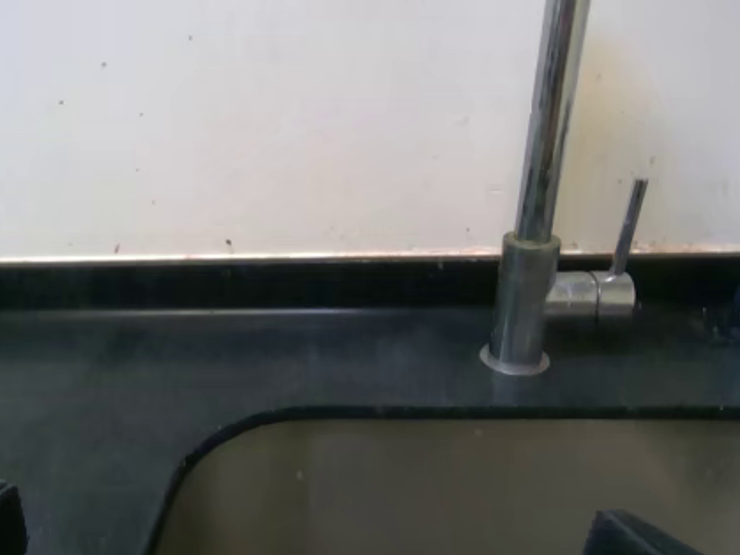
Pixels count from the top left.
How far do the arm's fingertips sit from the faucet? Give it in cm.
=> Estimated at 33.1 cm.
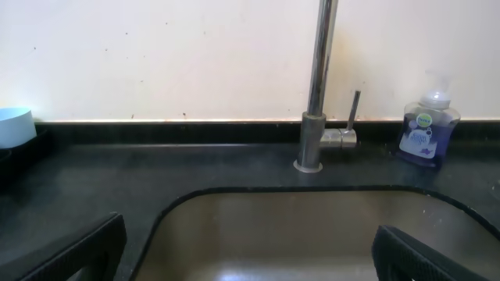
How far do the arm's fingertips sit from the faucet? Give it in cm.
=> Estimated at 32.5 cm.
